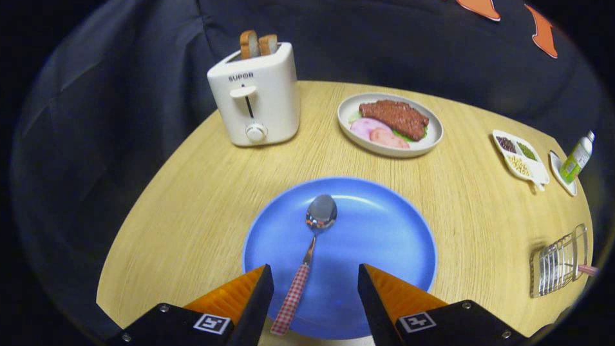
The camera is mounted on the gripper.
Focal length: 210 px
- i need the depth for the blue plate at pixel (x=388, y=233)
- The camera is separated from the blue plate at pixel (x=388, y=233) by 9.0 inches.
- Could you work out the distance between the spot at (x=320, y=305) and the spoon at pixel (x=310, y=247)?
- A straight line from the spot at (x=320, y=305) to the spoon at pixel (x=310, y=247) would be 3.0 inches long.
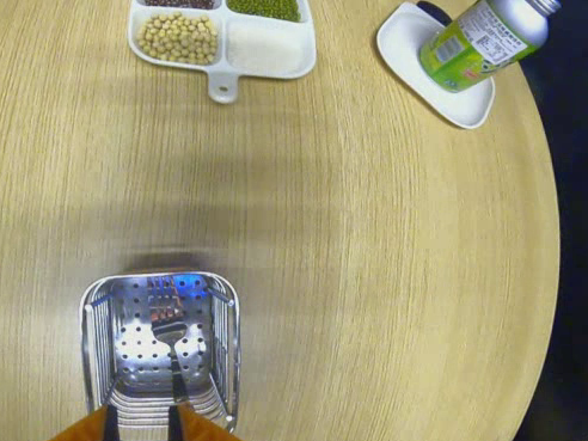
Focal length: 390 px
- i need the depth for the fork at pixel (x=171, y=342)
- The camera is separated from the fork at pixel (x=171, y=342) by 9.8 inches.
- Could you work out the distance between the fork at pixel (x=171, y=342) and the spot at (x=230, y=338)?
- A straight line from the fork at pixel (x=171, y=342) to the spot at (x=230, y=338) would be 1.6 inches long.
